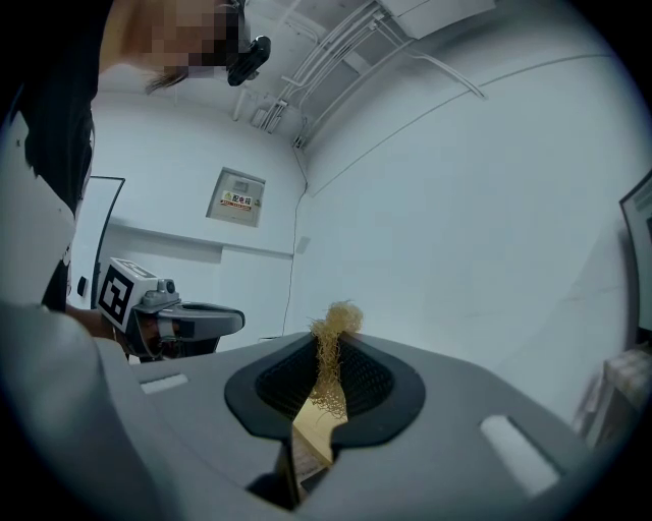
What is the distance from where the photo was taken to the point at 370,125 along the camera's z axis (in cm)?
103.4

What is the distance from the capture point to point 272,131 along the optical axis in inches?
63.44

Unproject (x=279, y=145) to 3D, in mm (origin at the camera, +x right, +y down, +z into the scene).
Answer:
(-604, -1428, 1681)

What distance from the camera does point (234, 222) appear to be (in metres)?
1.268

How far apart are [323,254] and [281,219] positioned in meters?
0.599

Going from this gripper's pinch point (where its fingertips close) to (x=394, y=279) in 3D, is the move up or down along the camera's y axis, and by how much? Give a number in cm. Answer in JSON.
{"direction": "down", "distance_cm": 7.0}

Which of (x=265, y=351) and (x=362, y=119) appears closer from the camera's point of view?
(x=265, y=351)

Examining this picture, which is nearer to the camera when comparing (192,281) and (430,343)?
(430,343)

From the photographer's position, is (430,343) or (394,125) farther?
(394,125)

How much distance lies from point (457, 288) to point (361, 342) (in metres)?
0.696

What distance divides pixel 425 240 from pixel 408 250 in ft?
0.335

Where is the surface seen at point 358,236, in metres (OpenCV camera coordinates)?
(0.211, -0.134, 1.026)

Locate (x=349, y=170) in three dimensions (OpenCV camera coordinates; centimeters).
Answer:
(19.1, -71.3, 117.6)

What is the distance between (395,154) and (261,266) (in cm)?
138.0

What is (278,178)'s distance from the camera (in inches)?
62.41

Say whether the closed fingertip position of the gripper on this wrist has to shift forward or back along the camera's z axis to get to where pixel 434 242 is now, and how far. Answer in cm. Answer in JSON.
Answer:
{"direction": "forward", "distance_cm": 53.0}

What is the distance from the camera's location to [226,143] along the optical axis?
4.201ft

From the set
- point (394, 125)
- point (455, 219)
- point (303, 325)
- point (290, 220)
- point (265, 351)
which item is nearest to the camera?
point (265, 351)

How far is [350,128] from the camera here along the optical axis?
48.46 inches

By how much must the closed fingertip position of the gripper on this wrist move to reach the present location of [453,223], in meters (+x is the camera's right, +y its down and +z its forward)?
(0.575, -0.201, 0.462)

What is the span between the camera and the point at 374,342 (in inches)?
3.50

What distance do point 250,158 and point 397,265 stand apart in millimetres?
1781

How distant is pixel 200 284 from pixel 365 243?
4.452ft

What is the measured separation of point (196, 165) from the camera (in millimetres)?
1080

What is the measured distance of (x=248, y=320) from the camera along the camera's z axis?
1189mm

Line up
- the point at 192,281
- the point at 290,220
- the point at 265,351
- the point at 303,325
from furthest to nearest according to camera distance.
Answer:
the point at 290,220 > the point at 303,325 > the point at 192,281 > the point at 265,351

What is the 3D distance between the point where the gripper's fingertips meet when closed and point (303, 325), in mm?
1432
